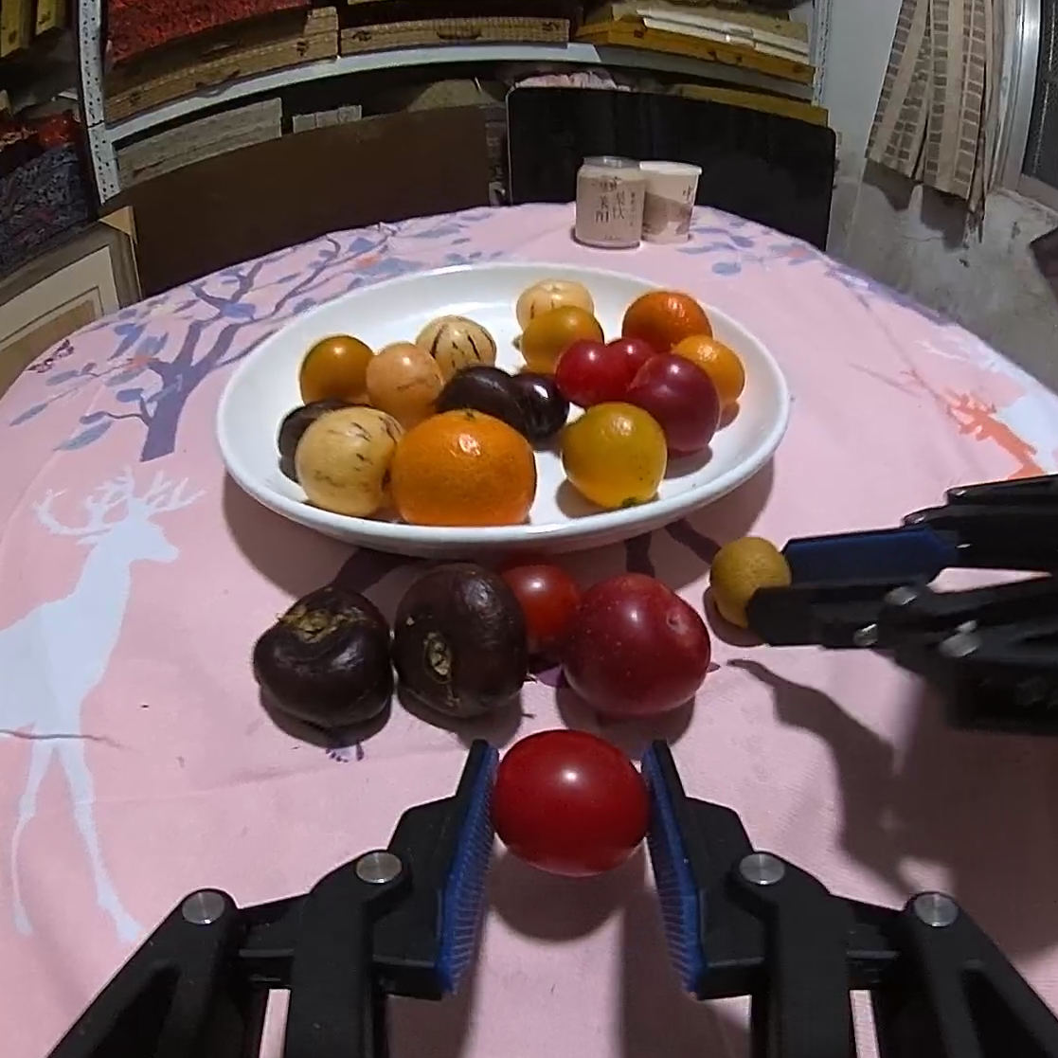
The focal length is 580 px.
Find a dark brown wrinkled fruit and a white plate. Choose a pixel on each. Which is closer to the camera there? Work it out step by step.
Dark brown wrinkled fruit: pixel (462, 638), depth ≈ 14.4 cm
White plate: pixel (384, 313), depth ≈ 29.7 cm
Comparison: 14.4 < 29.7
Closer: dark brown wrinkled fruit
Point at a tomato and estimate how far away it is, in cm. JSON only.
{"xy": [567, 797], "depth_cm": 10.1}
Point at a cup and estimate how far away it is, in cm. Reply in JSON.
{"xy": [668, 181], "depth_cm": 44.7}
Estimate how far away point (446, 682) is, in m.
0.149
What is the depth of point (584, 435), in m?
0.190
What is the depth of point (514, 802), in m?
0.103
